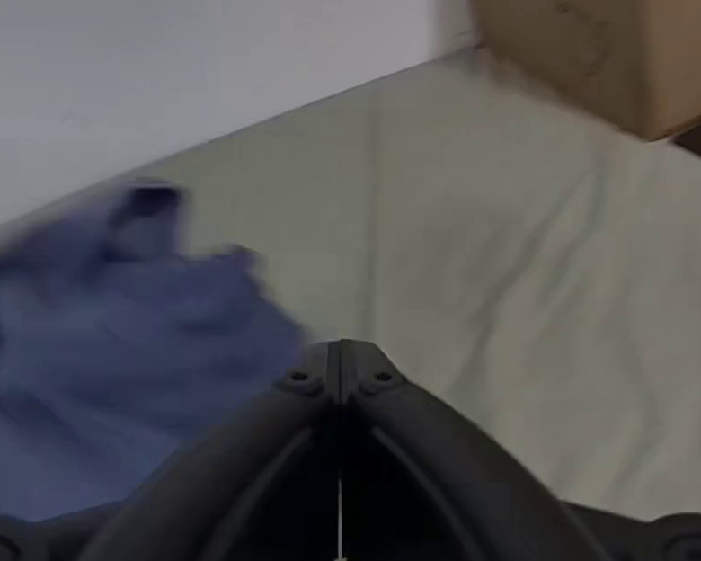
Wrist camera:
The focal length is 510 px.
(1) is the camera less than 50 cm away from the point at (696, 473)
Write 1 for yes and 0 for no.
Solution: 1
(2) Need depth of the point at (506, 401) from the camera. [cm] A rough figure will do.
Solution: Estimated at 40 cm.
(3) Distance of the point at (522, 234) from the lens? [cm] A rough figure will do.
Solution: Looks like 54 cm.
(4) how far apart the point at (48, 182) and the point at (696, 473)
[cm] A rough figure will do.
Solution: They're about 127 cm apart.
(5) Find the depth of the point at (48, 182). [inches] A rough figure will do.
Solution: Somewhere near 42 in.
